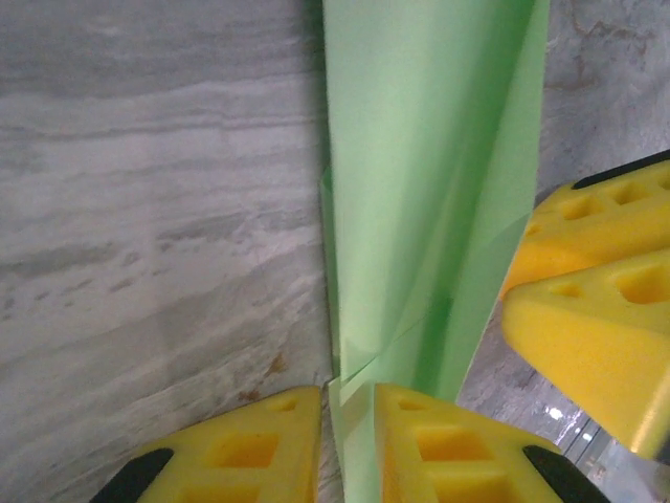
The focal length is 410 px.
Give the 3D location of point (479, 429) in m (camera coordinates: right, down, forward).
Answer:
(0.024, 0.030, 0.069)

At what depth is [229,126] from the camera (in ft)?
0.212

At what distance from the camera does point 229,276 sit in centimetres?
7.2

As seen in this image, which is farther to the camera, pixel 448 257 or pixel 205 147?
pixel 448 257

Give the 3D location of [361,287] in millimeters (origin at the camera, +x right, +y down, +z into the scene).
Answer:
(5, 8, 90)

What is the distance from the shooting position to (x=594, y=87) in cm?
13.9

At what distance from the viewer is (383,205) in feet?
0.288

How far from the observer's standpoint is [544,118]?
12.4 centimetres

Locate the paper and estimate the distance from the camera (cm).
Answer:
(419,157), 9.1 cm

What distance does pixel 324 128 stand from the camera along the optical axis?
7.6 cm

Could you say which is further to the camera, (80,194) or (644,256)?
(644,256)

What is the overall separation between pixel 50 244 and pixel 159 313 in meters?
0.019

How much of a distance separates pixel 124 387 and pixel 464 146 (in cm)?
8.8

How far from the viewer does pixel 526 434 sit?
66 mm

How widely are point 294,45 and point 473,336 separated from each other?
83mm

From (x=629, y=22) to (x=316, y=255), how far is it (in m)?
0.146

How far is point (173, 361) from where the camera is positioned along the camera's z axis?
0.228 feet

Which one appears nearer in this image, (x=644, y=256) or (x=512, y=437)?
(x=512, y=437)
